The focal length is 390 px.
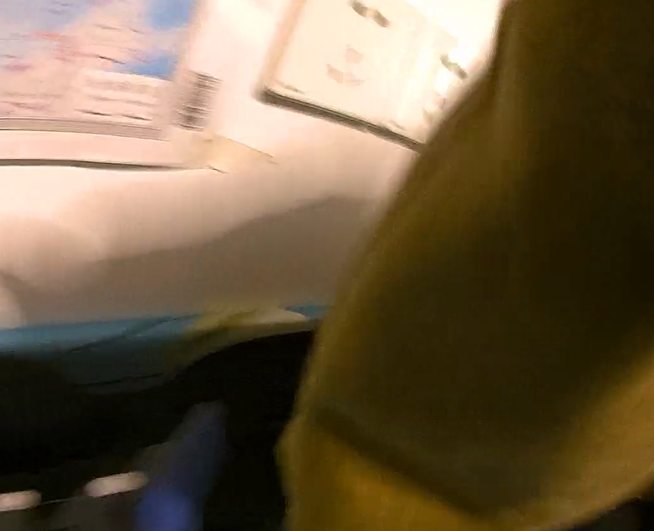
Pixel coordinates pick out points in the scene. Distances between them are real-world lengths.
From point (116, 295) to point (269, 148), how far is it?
0.399 ft

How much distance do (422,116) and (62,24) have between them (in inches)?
9.42

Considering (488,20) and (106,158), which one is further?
(488,20)

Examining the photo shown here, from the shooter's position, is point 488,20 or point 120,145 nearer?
point 120,145

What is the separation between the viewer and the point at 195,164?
194 mm

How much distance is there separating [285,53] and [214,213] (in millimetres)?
98

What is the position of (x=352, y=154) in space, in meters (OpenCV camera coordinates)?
(0.016, -0.074, 0.252)

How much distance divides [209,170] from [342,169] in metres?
0.092

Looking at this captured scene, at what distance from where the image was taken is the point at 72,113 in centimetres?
14.0

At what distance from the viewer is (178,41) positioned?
0.153m

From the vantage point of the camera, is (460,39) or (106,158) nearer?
(106,158)

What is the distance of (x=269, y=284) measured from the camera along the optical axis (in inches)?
10.66

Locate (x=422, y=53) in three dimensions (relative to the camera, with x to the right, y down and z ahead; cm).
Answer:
(6.4, -14.8, 23.7)

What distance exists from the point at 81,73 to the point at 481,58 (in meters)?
0.281

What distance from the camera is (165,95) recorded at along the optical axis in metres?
0.164

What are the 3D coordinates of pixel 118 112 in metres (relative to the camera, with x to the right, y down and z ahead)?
(-0.097, -0.073, 0.155)

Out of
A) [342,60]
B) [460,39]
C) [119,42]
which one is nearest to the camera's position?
[119,42]

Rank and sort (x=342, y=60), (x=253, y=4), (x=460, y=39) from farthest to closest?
(x=460, y=39) → (x=342, y=60) → (x=253, y=4)

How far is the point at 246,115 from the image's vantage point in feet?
0.643

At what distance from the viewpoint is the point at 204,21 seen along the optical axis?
154mm

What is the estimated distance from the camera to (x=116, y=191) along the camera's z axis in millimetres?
174

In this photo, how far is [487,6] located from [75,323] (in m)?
0.364

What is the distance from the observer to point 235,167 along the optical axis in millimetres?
209
